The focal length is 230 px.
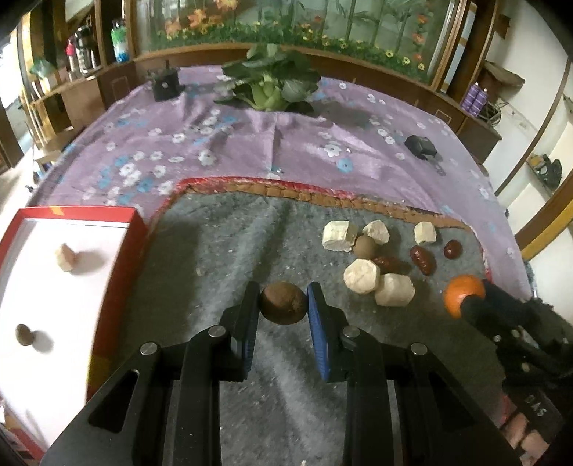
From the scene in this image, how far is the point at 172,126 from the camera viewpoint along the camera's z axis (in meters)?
0.294

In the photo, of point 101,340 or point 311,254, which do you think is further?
point 311,254

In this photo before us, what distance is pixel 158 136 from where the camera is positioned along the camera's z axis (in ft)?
0.904

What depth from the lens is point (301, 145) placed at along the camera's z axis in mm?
285

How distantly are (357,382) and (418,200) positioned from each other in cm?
26.1

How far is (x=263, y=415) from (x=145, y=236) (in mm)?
174

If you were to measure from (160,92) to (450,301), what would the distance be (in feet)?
1.773

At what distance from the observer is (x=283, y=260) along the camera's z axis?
0.185 metres

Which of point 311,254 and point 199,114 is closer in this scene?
point 311,254

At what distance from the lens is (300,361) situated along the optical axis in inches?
5.52

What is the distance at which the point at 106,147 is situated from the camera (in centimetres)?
25.7

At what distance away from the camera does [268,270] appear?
0.178 m

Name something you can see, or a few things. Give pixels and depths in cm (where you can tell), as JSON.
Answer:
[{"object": "grey mat", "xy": [219, 253], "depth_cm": 18.0}, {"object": "black pot", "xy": [166, 84], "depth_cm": 32.9}, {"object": "leafy green plant", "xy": [272, 84], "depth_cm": 29.1}, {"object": "red-rimmed white tray", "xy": [35, 290]}, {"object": "small brown fruit", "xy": [25, 334]}, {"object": "purple flowered cloth", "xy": [248, 143], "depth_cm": 28.0}]

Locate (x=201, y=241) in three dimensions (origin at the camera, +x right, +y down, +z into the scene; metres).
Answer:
(-0.073, 0.007, 0.184)

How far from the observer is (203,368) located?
59 mm

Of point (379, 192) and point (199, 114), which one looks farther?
point (199, 114)

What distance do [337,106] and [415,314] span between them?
0.397m

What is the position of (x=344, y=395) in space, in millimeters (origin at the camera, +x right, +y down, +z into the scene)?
(42, 116, 128)
